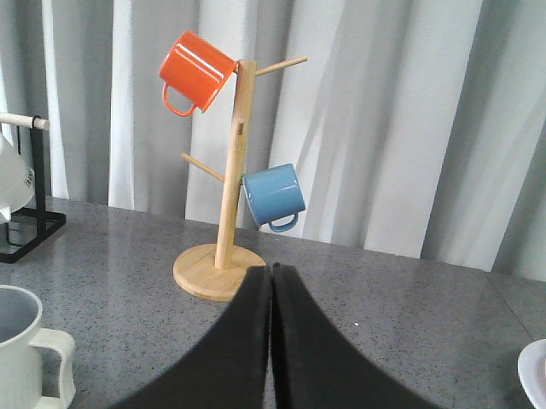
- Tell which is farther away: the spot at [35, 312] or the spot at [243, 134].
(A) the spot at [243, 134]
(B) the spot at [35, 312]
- A
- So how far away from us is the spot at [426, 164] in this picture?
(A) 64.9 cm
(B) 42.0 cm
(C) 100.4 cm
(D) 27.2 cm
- A
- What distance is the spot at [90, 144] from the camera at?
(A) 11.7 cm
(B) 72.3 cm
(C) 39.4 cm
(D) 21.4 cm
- B
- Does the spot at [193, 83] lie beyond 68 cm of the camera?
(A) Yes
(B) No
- B
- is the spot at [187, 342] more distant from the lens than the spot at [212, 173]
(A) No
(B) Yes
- A
